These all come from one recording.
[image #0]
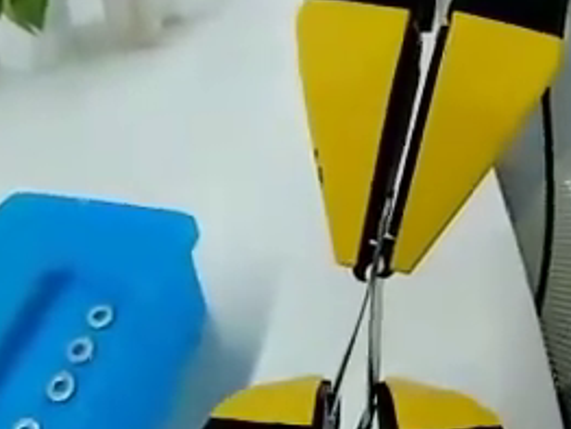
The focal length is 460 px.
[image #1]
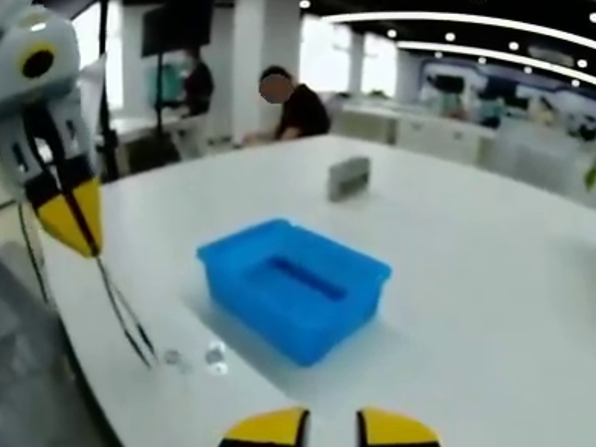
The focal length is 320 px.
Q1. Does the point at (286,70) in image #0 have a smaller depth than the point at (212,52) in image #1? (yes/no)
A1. Yes

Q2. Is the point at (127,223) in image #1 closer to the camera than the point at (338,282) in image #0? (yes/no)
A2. No

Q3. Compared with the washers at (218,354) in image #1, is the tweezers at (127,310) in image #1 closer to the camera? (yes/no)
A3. No

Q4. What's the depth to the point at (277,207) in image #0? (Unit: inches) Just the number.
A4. 11.2

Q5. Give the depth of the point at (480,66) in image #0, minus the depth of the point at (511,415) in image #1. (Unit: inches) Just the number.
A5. -4.6

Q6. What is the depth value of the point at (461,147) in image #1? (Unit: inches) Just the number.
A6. 93.8

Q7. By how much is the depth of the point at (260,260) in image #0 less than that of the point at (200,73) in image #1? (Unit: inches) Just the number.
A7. 84.9

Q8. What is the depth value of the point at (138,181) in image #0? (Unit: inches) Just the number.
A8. 12.7

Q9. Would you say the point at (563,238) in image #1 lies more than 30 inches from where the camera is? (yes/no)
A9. No

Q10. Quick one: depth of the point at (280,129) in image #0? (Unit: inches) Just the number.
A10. 14.4

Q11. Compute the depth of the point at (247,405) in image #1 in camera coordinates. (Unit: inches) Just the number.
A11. 8.6

